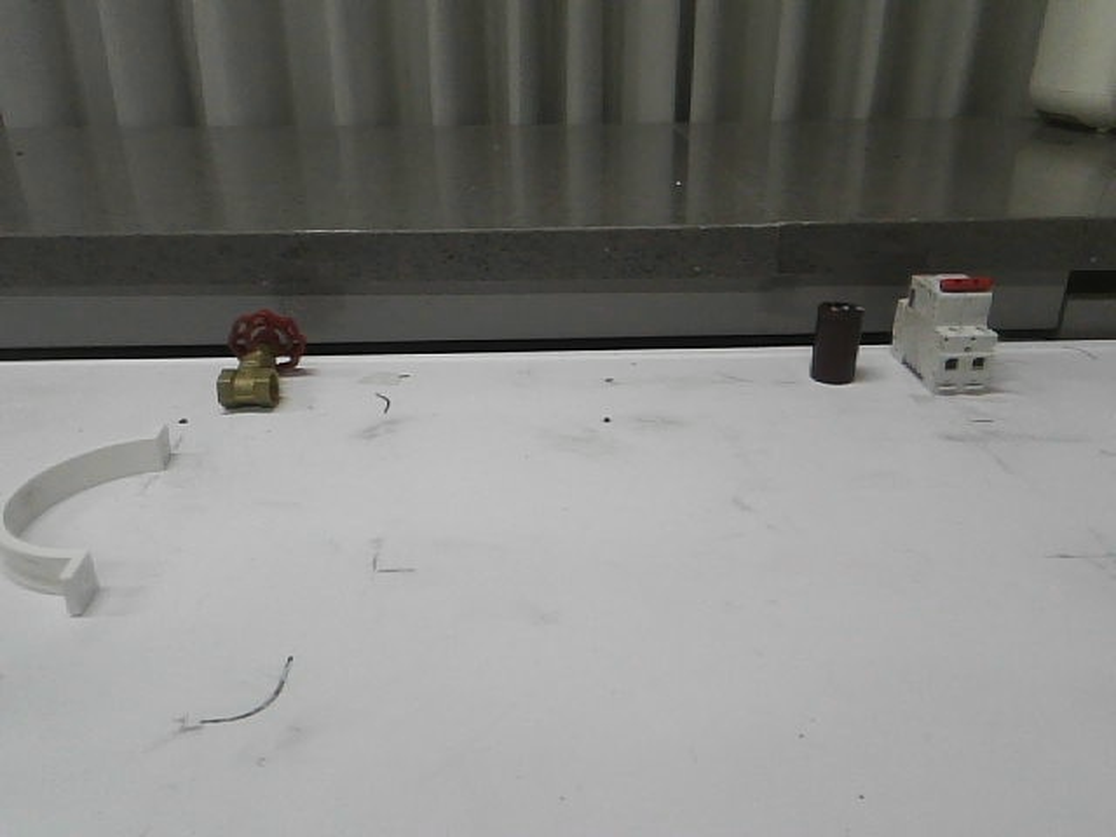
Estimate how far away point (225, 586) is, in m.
0.394
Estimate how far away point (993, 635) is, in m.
0.356
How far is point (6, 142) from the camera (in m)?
1.300
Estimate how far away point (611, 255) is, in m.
0.623
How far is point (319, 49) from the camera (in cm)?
124.6
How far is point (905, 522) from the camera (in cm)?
43.4
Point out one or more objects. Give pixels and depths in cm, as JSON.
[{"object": "white half pipe clamp", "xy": [75, 579], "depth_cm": 37.2}, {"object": "white container on counter", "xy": [1075, 67], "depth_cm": 101.2}, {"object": "grey stone countertop", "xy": [88, 208], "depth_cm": 129.2}, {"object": "brass valve red handle", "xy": [262, 337], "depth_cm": 60.0}, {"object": "dark brown cylindrical coupling", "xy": [836, 344], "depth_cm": 57.8}]
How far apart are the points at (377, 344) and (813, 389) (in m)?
0.326
